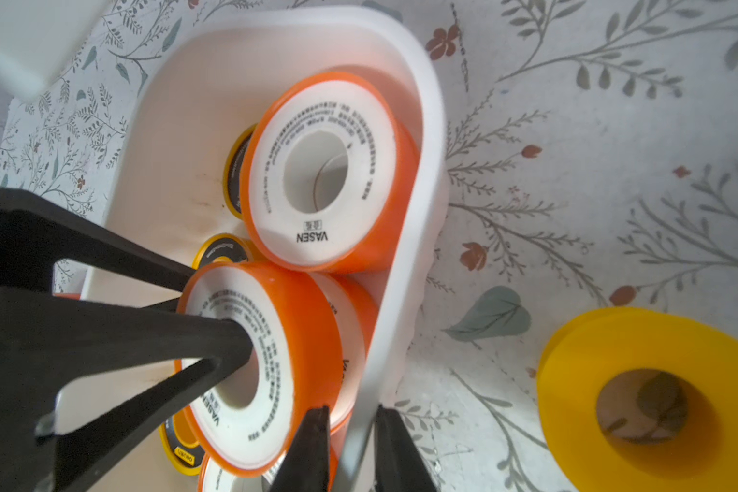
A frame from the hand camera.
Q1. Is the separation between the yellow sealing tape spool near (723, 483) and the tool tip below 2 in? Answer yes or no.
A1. No.

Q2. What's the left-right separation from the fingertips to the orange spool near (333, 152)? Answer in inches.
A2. Left 0.3 in.

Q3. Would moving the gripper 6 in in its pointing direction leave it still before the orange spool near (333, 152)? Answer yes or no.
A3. No.

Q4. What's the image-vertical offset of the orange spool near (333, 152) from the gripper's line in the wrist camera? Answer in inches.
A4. Up 2.4 in.

